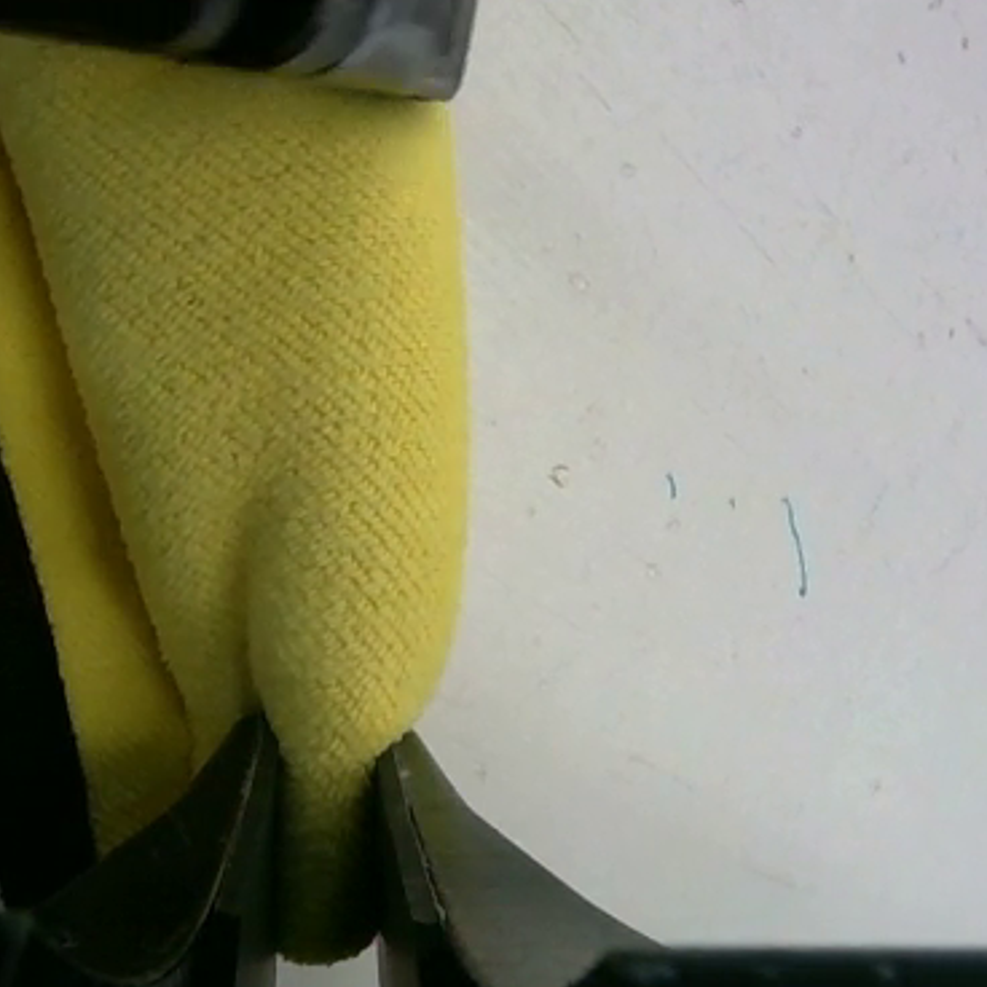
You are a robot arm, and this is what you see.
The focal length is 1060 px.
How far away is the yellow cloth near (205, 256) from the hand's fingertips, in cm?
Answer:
6.8 cm
